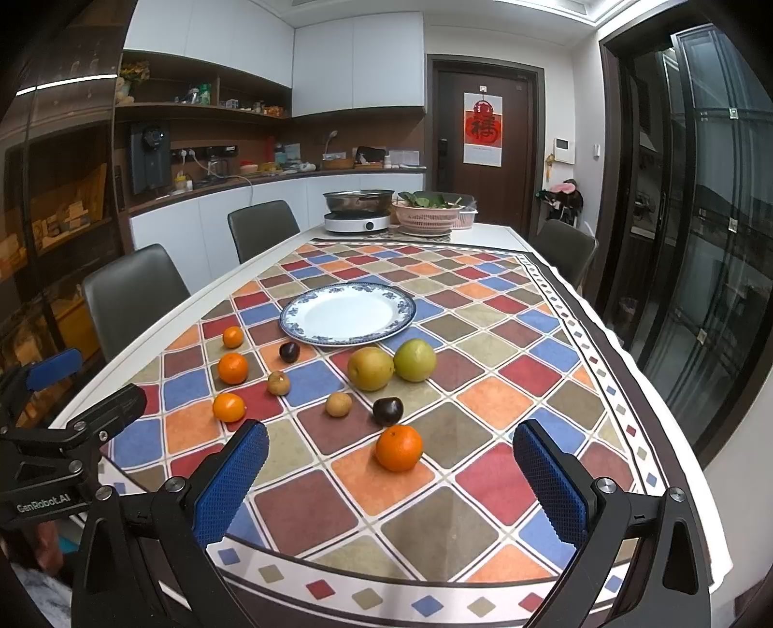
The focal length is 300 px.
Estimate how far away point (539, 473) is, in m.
0.083
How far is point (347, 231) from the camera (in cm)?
97.6
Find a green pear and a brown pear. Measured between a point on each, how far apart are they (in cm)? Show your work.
Green pear: pixel (415, 359), depth ≈ 32.1 cm
Brown pear: pixel (371, 369), depth ≈ 30.6 cm
Offset across the image ≈ 4.7 cm
Depth offset = 32.1 - 30.6 = 1.5 cm
Straight-line distance = √(offset across the image² + depth offset²) = √(4.7² + 1.5²) = 4.9 cm
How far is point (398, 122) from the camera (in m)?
1.932
